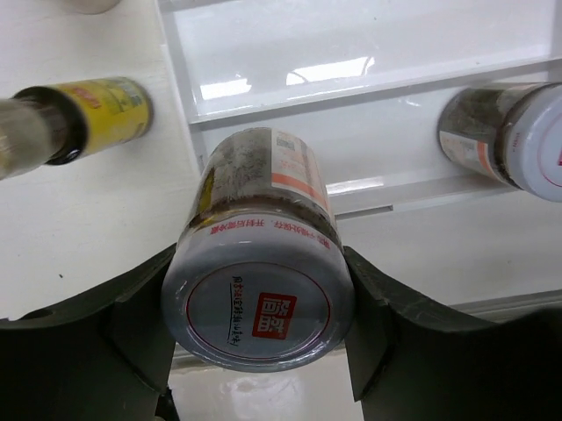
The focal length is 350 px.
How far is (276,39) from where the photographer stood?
0.239m

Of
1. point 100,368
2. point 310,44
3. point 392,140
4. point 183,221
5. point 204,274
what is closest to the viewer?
point 100,368

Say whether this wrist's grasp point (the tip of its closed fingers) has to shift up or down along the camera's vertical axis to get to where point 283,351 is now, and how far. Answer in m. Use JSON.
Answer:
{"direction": "down", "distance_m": 0.029}

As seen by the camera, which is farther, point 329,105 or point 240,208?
point 329,105

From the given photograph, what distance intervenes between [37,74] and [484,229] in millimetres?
380

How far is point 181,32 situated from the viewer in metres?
0.235

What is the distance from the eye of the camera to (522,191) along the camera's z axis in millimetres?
294

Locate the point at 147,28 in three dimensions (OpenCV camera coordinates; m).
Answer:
(-0.088, -0.128, 0.236)

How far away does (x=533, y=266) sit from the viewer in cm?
32.3

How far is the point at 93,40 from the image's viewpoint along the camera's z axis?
0.780 ft

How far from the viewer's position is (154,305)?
0.105 m

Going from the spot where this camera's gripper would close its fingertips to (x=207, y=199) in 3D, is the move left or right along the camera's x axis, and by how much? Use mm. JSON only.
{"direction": "left", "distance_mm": 18}

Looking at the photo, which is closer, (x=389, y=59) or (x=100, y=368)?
(x=100, y=368)

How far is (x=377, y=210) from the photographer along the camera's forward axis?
25.4 cm

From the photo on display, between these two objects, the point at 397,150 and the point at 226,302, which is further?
the point at 397,150

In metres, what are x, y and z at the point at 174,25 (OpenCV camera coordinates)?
(-0.068, -0.128, 0.232)

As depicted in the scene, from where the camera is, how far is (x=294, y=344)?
0.112 meters

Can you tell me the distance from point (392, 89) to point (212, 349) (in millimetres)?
223

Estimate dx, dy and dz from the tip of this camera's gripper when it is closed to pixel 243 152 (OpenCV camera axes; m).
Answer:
(-0.007, -0.042, -0.006)

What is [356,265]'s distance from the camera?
4.53 inches

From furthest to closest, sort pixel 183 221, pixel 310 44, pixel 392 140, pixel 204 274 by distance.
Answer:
pixel 183 221, pixel 392 140, pixel 310 44, pixel 204 274

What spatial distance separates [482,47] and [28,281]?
415mm

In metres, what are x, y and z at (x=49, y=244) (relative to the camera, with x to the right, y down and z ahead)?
(-0.193, 0.026, 0.293)

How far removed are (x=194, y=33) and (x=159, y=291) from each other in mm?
196

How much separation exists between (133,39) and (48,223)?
165 millimetres

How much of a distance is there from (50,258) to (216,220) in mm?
267

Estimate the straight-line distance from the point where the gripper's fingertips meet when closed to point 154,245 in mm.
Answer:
178
